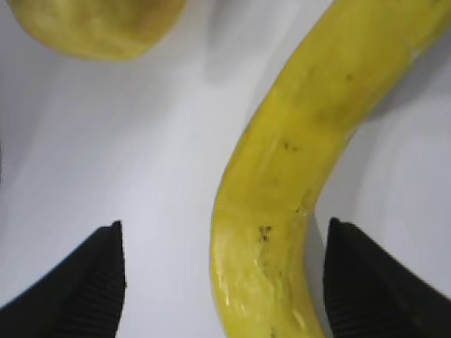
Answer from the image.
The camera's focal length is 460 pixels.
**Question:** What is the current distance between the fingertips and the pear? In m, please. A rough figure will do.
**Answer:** 0.08

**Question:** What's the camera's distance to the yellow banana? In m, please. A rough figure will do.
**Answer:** 0.13

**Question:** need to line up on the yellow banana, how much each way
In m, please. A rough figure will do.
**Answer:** 0.05 to the right, 0.06 up

